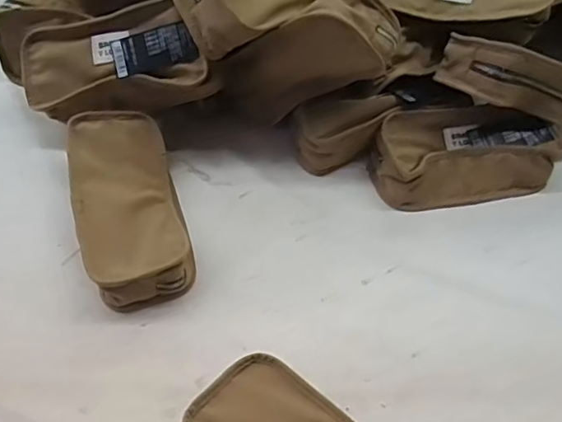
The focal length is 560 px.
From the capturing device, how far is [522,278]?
54.9 centimetres

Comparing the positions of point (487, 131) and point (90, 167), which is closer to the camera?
point (90, 167)

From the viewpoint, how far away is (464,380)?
46.7cm

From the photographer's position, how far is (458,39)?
0.551 meters

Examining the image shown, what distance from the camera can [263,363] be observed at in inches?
16.09

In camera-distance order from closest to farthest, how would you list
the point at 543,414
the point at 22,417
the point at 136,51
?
the point at 22,417 < the point at 543,414 < the point at 136,51

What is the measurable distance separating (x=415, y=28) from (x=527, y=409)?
37.2 centimetres

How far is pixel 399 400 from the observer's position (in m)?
0.454

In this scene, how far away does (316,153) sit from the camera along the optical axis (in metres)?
0.564

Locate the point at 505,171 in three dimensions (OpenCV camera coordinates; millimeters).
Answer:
(226, -40, 574)

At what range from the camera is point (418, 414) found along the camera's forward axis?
44.8 cm

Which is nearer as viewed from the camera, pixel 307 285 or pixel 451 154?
pixel 307 285

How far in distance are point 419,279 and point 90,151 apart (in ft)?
1.064

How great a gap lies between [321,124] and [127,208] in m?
0.205

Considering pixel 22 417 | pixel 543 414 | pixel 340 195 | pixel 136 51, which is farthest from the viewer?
pixel 340 195

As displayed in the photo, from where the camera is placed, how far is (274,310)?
495mm

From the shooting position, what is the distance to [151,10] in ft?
1.769

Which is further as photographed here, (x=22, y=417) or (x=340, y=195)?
(x=340, y=195)

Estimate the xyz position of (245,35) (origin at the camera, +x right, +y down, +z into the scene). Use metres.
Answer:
(-0.031, -0.151, 0.485)

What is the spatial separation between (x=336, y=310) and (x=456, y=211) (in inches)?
6.94

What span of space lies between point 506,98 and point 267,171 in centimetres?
24.0

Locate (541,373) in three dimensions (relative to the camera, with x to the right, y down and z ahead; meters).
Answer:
(0.222, 0.138, 0.487)

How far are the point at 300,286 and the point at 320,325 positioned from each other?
0.131 ft
